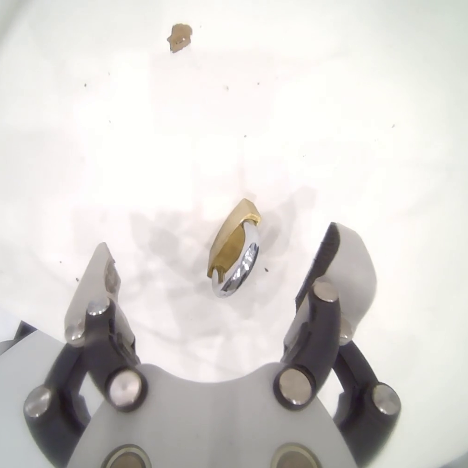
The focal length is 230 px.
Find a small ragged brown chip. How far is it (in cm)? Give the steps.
Location: (181, 37)
Edge pixels: (176, 52), (182, 23)
Span in pixels = √((182 - 176)² + (52 - 23)²) = 30 px
Real span ≈ 1.4 cm
Depth = focal length · real span / span in pixels = 230 · 1.4 / 30 = 10.7 cm
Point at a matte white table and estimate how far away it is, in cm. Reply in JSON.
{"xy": [342, 115], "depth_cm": 12.5}
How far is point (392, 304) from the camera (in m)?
0.170
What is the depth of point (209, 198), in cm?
14.3
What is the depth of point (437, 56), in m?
0.111
